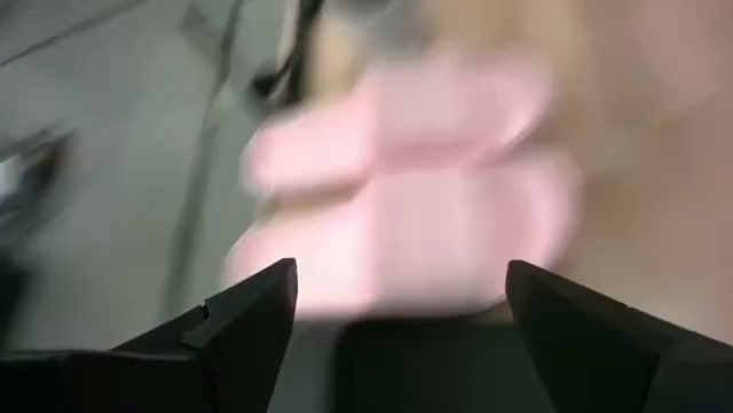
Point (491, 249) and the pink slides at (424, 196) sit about 54 mm from each other.
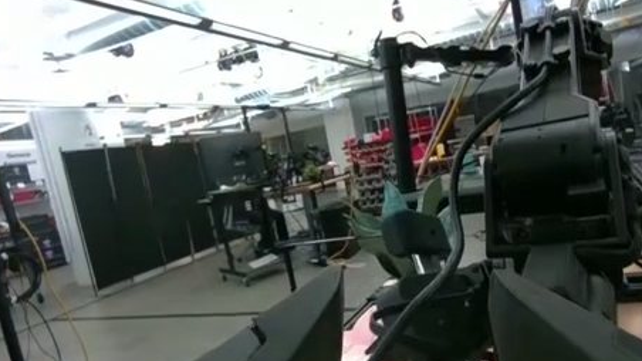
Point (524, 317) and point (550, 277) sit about 164 mm from each other.
